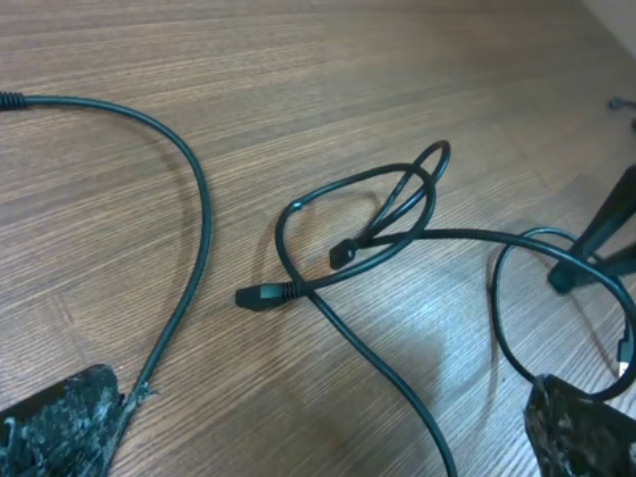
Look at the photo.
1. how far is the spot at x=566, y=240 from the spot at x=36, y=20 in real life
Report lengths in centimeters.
Around 48.7 cm.
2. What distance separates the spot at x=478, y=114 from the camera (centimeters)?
Around 46.0 cm.
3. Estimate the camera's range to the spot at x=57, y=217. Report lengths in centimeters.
Around 25.3 cm.
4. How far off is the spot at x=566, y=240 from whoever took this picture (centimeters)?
Around 41.6 cm.
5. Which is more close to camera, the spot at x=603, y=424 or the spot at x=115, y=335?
The spot at x=603, y=424.
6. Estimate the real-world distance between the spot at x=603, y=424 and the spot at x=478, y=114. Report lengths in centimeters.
Around 44.3 cm.
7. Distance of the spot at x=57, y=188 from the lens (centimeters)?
Around 26.1 cm.
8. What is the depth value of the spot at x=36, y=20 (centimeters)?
Around 31.1 cm.
